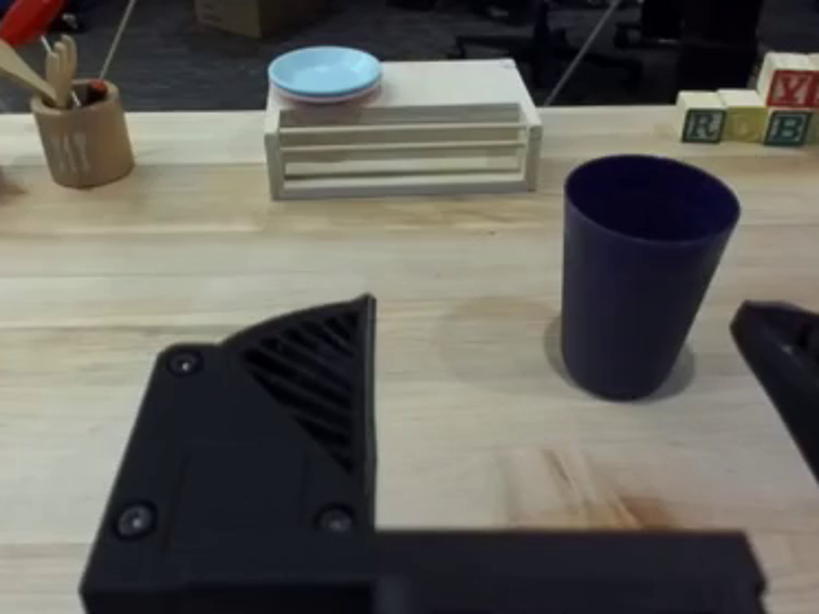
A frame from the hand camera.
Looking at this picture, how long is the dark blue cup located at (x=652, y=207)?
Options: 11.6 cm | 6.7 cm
11.6 cm

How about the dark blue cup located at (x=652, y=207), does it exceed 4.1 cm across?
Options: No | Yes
Yes

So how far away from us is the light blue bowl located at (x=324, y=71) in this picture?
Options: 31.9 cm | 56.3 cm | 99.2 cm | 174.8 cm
56.3 cm

